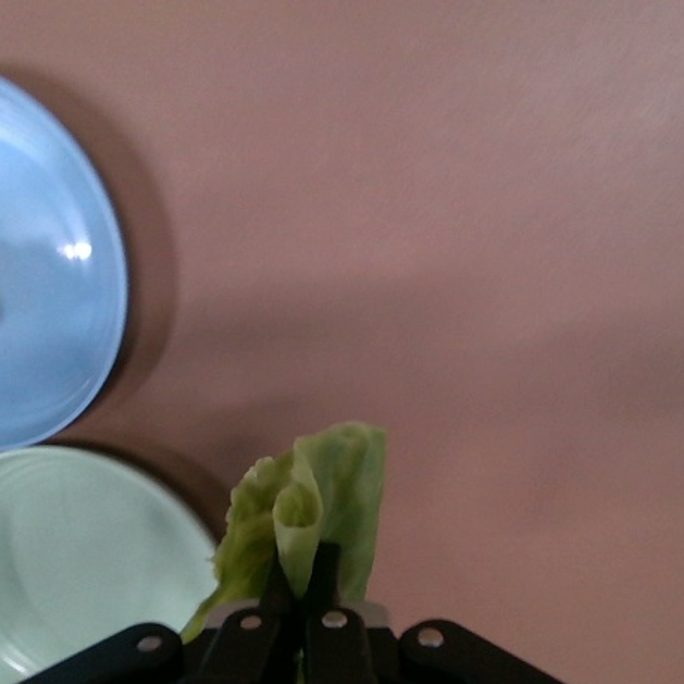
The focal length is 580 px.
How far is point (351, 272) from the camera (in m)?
0.285
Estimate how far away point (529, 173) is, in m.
0.262
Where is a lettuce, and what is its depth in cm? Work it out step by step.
Location: (314, 493)
Opposite edges: (227, 514), (370, 565)
Apparent size = √((370 − 227)² + (565 − 514)²) = 152 px
Actual size ≈ 4.0 cm
Distance from the camera = focal length × actual size / apparent size = 580 × 4.0 / 152 = 15.3 cm
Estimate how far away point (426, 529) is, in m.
0.312
